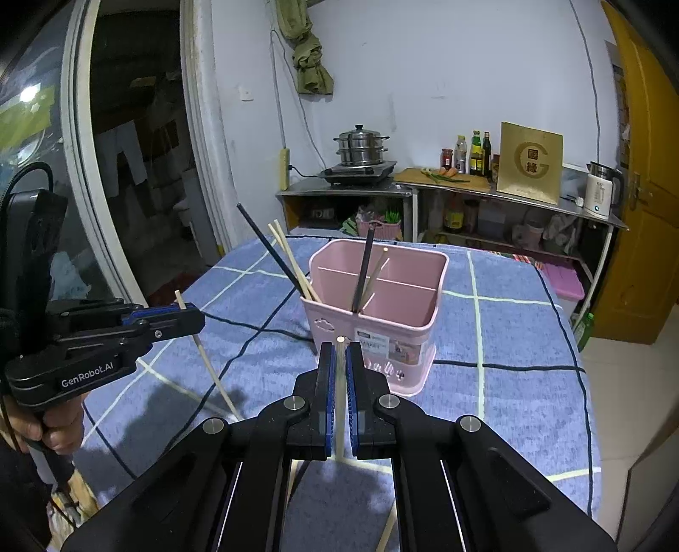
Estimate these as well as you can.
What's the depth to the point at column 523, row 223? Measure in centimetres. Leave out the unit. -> 115.8
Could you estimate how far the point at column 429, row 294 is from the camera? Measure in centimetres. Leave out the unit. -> 25.1
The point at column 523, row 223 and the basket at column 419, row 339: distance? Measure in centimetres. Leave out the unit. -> 139.0
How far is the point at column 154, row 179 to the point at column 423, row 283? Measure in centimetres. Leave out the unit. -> 344.6
